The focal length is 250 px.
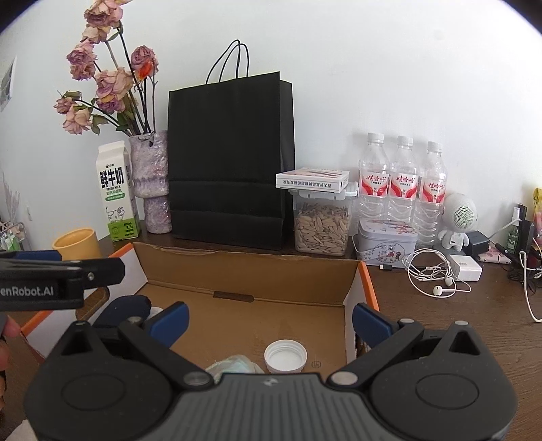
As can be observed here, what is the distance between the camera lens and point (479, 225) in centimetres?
44.0

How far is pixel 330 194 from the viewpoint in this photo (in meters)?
0.393

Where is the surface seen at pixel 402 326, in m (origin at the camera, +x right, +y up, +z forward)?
(0.049, -0.031, 0.082)

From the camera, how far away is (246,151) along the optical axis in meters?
0.428

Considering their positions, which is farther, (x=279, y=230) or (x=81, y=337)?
(x=279, y=230)

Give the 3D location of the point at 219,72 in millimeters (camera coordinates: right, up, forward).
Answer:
(-119, 392, 468)

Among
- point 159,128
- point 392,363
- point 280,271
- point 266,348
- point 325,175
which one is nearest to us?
point 392,363

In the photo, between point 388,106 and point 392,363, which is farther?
point 388,106

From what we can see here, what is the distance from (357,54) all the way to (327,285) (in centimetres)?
45.9

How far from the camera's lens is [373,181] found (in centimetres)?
44.2

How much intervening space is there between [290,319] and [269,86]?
36.4 centimetres

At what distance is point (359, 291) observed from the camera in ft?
0.844

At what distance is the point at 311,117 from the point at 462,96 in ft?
1.143

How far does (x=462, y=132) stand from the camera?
380 mm

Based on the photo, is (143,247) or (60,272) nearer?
(60,272)

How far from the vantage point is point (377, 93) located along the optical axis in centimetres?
41.0

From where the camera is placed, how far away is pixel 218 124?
427mm

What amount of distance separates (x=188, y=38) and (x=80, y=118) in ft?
1.075

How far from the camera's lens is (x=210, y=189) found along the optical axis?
0.479m

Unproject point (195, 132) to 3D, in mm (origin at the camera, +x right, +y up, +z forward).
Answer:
(-150, 221, 445)

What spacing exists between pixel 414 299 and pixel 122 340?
14.38 inches

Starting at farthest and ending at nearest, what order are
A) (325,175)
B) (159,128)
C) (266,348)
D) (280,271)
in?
1. (159,128)
2. (325,175)
3. (280,271)
4. (266,348)

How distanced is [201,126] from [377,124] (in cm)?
35.0
